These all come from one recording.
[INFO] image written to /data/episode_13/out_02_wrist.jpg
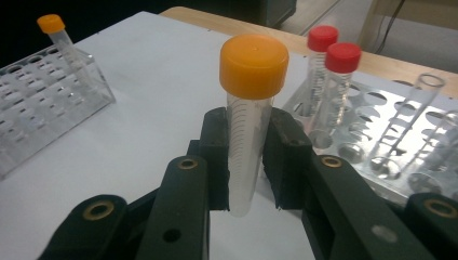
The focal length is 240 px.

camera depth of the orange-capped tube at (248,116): 8 centimeters
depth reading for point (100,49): 44 centimeters
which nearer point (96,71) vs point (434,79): point (434,79)
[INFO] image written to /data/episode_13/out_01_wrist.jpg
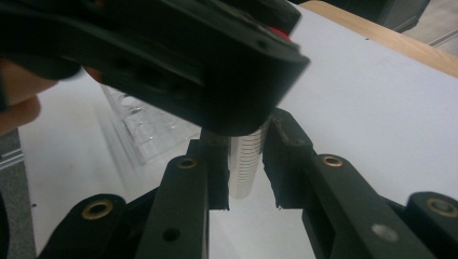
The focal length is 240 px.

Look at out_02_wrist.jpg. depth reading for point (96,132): 30 centimeters
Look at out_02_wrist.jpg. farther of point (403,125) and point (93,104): point (93,104)
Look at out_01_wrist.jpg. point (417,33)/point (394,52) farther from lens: point (417,33)
